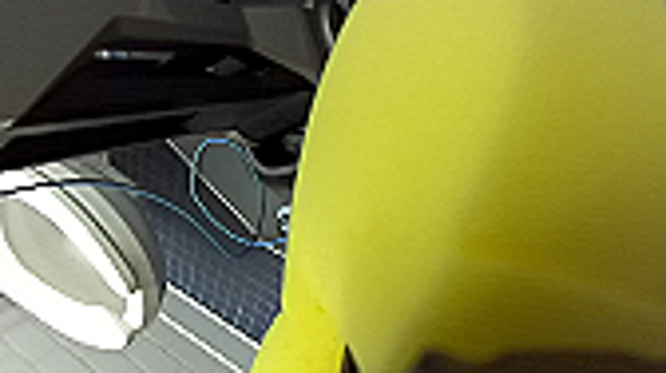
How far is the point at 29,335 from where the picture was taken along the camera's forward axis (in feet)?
3.27

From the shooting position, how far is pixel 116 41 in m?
0.19

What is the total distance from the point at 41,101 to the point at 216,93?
11.1cm

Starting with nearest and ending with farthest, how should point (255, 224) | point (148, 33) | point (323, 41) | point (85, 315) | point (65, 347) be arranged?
point (148, 33) < point (323, 41) < point (255, 224) < point (85, 315) < point (65, 347)

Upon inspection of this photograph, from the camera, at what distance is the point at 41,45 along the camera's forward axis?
0.15m

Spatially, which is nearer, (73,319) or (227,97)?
(227,97)

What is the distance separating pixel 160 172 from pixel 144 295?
10.57 inches

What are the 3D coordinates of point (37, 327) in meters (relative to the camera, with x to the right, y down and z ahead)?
(-0.839, 0.404, 1.007)

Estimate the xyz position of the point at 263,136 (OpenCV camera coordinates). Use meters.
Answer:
(-0.075, -0.066, 0.433)

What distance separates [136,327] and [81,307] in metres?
0.16

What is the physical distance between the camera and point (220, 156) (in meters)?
0.55

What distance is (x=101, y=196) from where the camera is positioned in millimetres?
598

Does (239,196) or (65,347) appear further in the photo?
(65,347)

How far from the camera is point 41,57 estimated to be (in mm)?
154

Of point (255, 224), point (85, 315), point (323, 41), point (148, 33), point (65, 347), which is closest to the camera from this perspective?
point (148, 33)

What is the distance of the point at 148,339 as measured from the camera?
1058mm

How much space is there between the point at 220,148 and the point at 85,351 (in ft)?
2.91

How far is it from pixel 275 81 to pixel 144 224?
462 mm

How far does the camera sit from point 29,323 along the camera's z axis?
1.01m

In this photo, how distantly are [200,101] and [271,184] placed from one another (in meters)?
0.28

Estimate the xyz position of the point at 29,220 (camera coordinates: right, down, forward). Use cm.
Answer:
(-65.1, 6.8, 76.1)

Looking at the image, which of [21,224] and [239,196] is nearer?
[239,196]

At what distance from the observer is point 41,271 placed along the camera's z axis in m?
0.75
